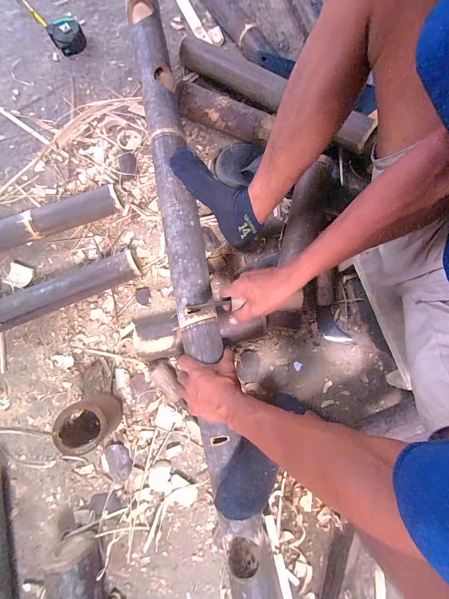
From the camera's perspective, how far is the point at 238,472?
1.457 ft

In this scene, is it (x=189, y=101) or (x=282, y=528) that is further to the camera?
(x=189, y=101)

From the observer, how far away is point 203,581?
1.652 feet

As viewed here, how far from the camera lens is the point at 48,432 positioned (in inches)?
21.26

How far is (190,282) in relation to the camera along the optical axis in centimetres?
49.9

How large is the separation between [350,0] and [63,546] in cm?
93.6

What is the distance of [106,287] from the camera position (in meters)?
0.552

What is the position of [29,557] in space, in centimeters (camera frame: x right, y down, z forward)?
(-37.6, 49.6, 49.6)

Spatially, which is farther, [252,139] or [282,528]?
[252,139]

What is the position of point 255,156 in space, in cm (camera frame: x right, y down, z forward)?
(7.3, -33.7, 60.7)

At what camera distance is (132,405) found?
555mm

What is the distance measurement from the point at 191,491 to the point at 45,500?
0.963 feet

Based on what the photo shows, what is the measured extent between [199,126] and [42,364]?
69.0cm

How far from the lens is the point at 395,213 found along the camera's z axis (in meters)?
0.316

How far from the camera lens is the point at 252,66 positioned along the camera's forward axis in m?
0.608

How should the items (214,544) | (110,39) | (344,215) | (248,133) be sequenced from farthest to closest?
1. (110,39)
2. (248,133)
3. (214,544)
4. (344,215)

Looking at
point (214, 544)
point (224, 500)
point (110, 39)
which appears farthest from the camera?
point (110, 39)

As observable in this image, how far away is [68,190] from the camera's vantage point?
2.099 feet

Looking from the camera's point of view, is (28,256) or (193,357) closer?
(193,357)

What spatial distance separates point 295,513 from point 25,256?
2.712 feet

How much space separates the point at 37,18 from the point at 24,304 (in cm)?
80.4

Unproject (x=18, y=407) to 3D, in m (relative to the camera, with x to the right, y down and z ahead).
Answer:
(-0.440, 0.230, 0.550)

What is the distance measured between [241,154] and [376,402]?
638mm
